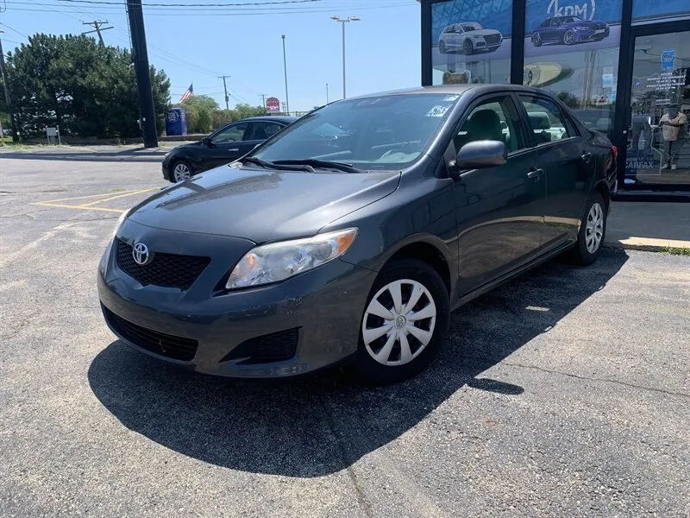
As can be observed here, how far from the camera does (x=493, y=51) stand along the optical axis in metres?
9.55

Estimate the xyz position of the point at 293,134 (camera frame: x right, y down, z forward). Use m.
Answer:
(-0.40, -0.97, 4.43)

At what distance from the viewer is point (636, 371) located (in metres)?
3.28

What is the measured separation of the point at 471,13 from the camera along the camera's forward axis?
952 centimetres

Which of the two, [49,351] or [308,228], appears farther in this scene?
[49,351]

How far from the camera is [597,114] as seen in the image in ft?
29.0

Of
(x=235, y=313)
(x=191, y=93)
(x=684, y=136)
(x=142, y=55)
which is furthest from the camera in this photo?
(x=191, y=93)

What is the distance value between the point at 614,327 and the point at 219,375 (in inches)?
108

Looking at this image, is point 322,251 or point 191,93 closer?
point 322,251

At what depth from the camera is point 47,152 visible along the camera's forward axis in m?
29.5

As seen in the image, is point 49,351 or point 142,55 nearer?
point 49,351

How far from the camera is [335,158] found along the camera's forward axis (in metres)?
3.79

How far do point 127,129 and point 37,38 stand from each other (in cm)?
1025

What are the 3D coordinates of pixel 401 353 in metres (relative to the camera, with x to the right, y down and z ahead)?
(0.31, 0.51, 3.10)

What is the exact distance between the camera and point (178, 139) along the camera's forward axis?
39375 millimetres

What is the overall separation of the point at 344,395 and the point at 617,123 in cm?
740

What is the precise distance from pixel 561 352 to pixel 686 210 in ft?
17.4

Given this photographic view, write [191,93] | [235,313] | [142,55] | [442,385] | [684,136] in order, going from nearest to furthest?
[235,313]
[442,385]
[684,136]
[142,55]
[191,93]

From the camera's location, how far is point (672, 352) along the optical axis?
3518mm

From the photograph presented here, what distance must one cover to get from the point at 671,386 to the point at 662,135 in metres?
6.86

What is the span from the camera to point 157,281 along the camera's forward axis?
2.88m

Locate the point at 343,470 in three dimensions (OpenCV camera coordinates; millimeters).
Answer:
(-6, 911, 2451)

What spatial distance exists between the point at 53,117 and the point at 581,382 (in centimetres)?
4640
